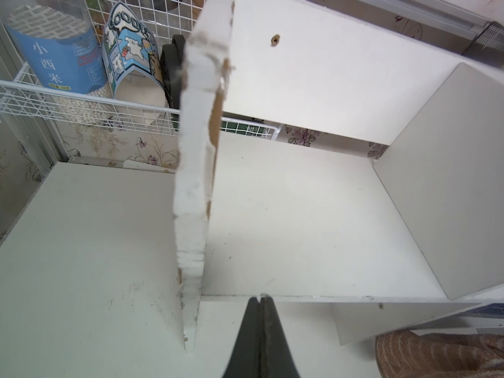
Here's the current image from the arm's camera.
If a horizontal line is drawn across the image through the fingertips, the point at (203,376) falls below it.
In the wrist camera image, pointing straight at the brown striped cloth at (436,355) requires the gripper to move down.
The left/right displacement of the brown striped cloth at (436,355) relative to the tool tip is 18.6 cm to the right.
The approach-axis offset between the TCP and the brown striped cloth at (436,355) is 6.3 cm.
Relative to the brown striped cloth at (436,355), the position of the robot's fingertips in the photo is higher.
